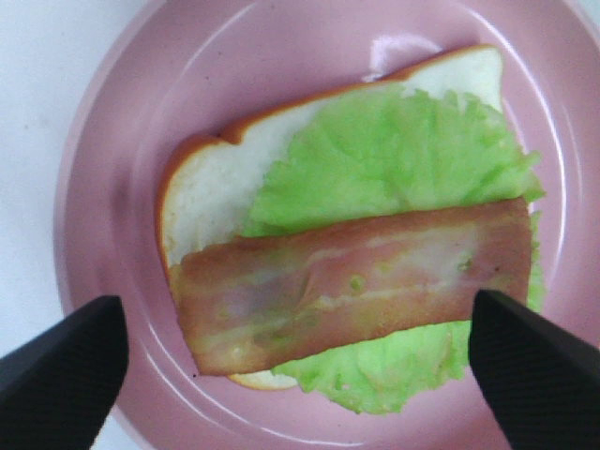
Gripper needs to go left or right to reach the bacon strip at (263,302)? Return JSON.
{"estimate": "left"}

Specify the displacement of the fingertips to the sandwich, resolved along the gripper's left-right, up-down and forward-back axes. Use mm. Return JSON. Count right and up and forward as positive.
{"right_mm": 13, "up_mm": 10, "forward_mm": 39}

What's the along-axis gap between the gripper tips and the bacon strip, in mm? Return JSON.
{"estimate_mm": 24}

